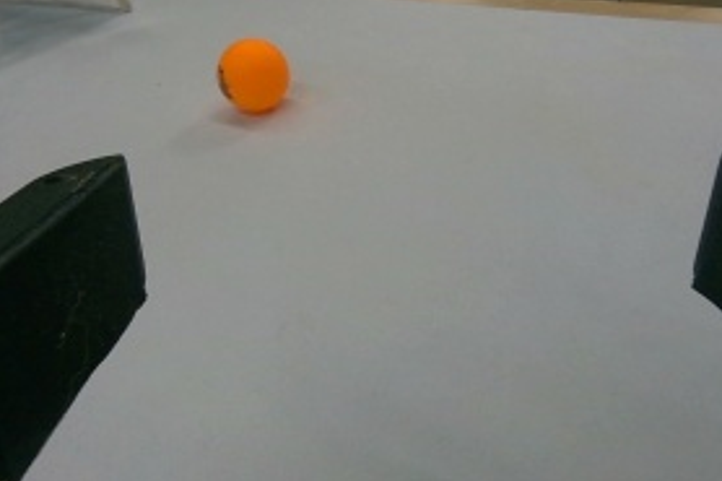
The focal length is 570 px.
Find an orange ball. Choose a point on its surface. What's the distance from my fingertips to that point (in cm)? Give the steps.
Where the fingertips would meet: pixel (422, 217), depth: about 11.2 cm
Orange ball: pixel (255, 74), depth: about 30.4 cm
Ahead = object depth - fingertip depth = 30.4 - 11.2 = 19.2 cm
Right of the fingertips: about -7.5 cm
Down from the fingertips: about -6.6 cm
Total distance = sqrt(ahead^2 + right^2 + down^2) = sqrt(19.2^2 + (-7.5)^2 + (-6.6)^2) = 21.6 cm
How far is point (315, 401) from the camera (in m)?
0.16
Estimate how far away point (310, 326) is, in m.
0.19
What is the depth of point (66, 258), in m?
0.07
